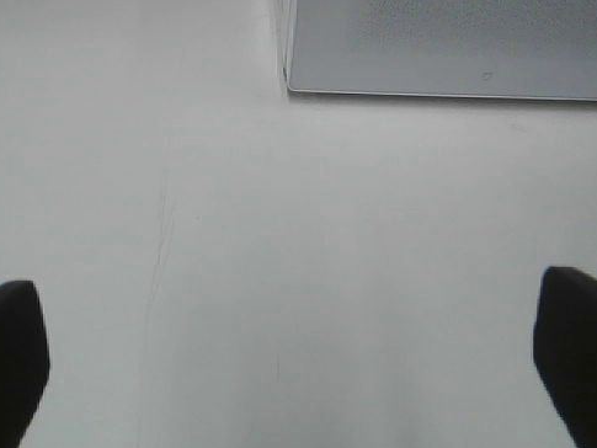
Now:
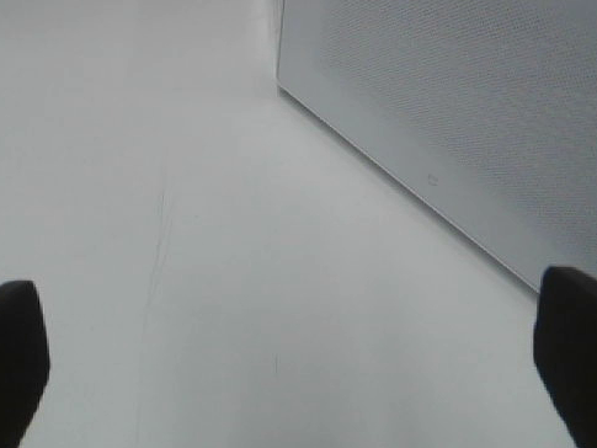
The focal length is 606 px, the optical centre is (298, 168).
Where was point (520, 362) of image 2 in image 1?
[525, 360]
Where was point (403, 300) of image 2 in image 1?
[407, 303]
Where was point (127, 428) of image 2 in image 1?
[129, 433]
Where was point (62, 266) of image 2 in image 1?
[63, 268]
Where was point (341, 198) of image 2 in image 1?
[344, 200]
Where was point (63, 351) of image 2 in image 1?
[64, 354]
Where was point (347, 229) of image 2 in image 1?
[351, 231]
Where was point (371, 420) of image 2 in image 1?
[375, 425]
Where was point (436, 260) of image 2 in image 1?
[440, 262]
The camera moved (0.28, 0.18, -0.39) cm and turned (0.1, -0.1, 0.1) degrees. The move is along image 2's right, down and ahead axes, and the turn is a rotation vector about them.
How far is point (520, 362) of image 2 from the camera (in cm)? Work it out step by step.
Same point in image 1: (525, 360)
Lens distortion: small
With the camera's turn undone = (525, 360) rotated by (-0.1, 0.1, -0.1) degrees = (527, 361)
Parallax in x = 527 − 520 = 7 px, too small to triangulate
Estimated depth ≈ 39.2 cm
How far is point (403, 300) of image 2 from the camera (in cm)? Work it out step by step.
Same point in image 1: (407, 303)
Lens distortion: small
With the camera's turn undone = (407, 303) rotated by (-0.1, 0.1, -0.1) degrees = (408, 304)
Parallax in x = 408 − 403 = 5 px, too small to triangulate
Estimated depth ≈ 41.6 cm
